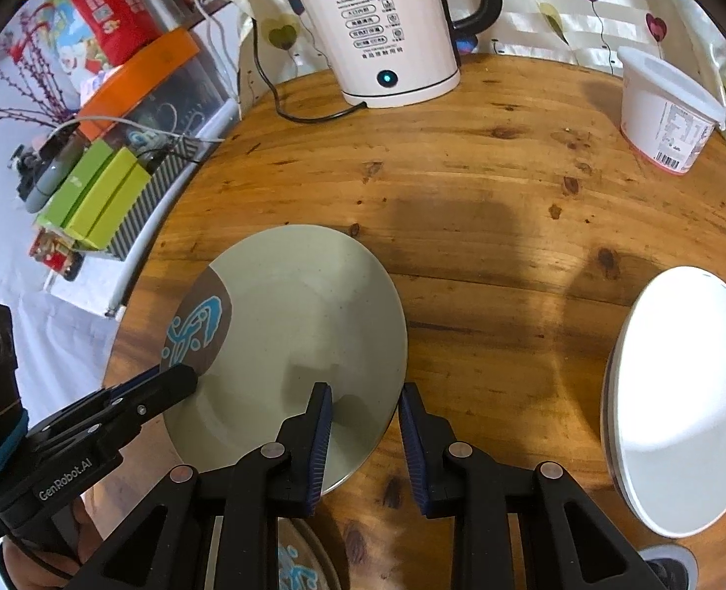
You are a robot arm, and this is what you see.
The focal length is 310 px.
[INFO] the plate seen at (303,324) to the point at (406,130) dist: 208 millimetres
[INFO] farther of the point at (584,188) and the point at (161,301): the point at (161,301)
[INFO] depth of the plate seen at (303,324): 149 millimetres
[INFO] measured distance the point at (300,149) to the point at (270,477): 301 millimetres
[INFO] the point at (505,428) to the point at (584,188) straight line: 179 millimetres
[INFO] distance camera to the point at (300,149): 288 millimetres
[INFO] the point at (406,130) z-depth: 251 millimetres
[INFO] sensor-to-point at (433,474) distance: 70 millimetres
